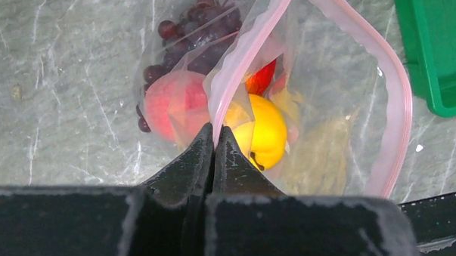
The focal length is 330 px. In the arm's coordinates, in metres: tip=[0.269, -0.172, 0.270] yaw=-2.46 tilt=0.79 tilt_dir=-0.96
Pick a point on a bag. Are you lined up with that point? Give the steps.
Bag: at (333, 101)
Spot straight below the gripper: (212, 86)
Offset right in the picture ≈ 0.154 m
Offset up in the picture ≈ -0.018 m
Picture right, in the arm's axes = (cos(yaw), sin(yaw)) = (cos(-2.46), sin(-2.46)) = (-0.777, -0.630)
Picture up, in the arm's axes = (-sin(yaw), cos(yaw)) = (0.630, -0.777)
Move = offset right * picture right + offset up * picture up = 0.154 * (-0.777, -0.630) + (-0.018) * (0.630, -0.777) = (-0.131, -0.083) m
Goal = tip + move = (0.269, -0.172) + (-0.131, -0.083) = (0.138, -0.255) m
Distance to move = sqrt((-0.131)^2 + (-0.083)^2) = 0.155 m
Lined up (within 0.02 m)? 0.155 >= 0.02, so no
